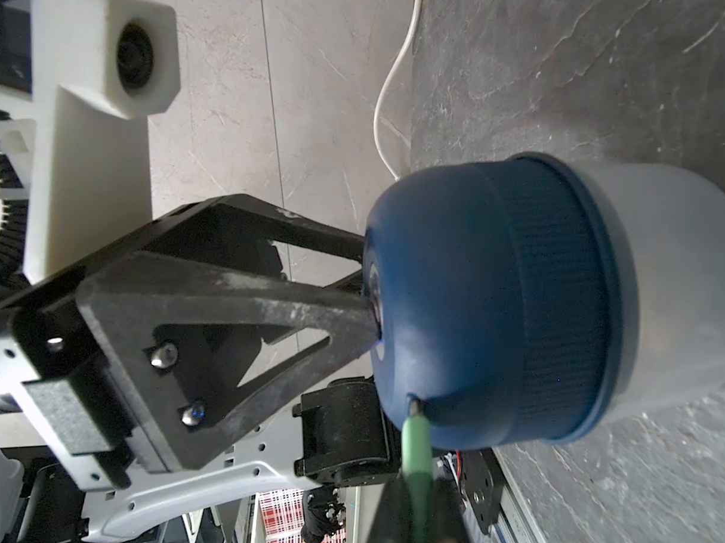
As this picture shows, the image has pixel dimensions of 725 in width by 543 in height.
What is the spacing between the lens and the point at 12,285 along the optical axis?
0.494 feet

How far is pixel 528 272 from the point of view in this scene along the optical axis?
0.10 meters

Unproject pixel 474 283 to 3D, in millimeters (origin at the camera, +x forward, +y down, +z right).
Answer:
(99, 3, 29)

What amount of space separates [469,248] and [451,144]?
0.970 ft

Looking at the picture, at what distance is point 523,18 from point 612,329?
20.4 centimetres

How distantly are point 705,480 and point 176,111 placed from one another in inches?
24.62

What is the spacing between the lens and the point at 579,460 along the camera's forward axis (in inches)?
8.11

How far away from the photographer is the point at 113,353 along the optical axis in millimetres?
122

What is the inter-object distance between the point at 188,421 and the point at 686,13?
20.8 cm

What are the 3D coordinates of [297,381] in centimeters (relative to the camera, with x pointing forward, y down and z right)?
(13.7, 3.3, -2.0)

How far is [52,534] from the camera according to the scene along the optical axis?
14.81 inches

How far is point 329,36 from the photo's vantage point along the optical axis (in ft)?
1.78

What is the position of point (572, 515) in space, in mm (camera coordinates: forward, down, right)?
(217, 133, 123)

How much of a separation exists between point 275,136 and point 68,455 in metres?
0.51

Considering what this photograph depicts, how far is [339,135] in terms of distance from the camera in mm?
596

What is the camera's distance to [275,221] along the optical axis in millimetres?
178

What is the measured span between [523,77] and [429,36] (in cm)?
21.6

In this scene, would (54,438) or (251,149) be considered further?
(251,149)

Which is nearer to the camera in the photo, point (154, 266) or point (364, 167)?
point (154, 266)

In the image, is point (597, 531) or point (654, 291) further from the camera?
point (597, 531)

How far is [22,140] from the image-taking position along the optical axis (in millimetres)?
134

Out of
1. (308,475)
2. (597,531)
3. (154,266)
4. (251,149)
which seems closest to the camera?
(154,266)

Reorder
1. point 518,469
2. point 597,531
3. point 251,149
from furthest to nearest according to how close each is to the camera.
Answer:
point 251,149, point 518,469, point 597,531
